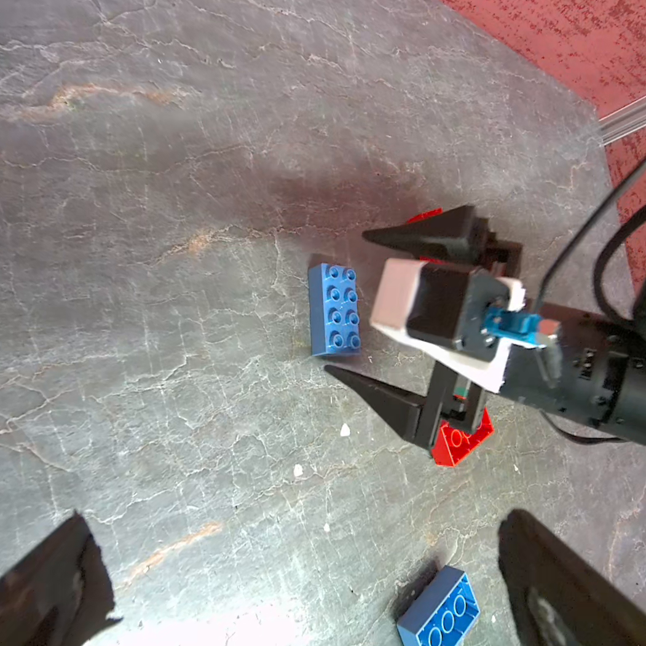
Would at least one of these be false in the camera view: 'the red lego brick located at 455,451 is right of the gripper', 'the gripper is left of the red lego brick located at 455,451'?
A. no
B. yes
A
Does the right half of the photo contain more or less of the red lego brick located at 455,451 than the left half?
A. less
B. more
B
